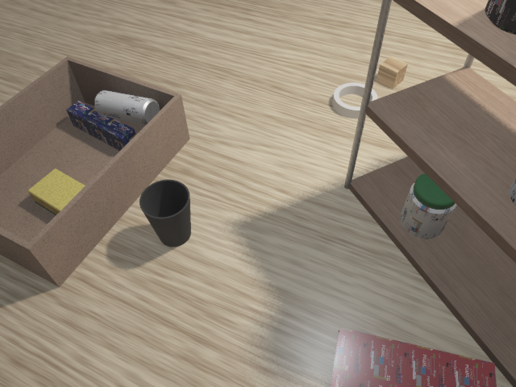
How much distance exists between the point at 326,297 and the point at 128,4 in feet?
3.598

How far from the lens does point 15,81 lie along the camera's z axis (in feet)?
3.610

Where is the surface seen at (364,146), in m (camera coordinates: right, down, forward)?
(0.226, -0.100, 0.930)

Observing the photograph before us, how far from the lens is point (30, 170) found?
2.962 feet

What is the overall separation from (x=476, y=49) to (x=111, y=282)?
2.074ft

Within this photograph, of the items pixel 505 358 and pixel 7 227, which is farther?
pixel 7 227

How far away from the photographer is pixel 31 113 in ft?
2.991

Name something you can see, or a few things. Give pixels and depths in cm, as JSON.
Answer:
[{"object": "sponge", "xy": [55, 191], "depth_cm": 81.8}, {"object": "jar", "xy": [426, 209], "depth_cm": 70.1}]

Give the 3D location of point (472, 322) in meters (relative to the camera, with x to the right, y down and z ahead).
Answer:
(0.327, 0.196, 0.665)

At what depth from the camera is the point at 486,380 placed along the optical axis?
2.002ft

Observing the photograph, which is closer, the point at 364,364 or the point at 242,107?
the point at 364,364

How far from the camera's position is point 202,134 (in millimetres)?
965

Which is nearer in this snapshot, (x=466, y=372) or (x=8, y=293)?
(x=466, y=372)

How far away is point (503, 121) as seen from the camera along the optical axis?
0.666 m

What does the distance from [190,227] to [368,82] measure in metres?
0.387

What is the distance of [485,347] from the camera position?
0.646m

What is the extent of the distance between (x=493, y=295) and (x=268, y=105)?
1.988ft

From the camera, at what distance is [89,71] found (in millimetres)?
938
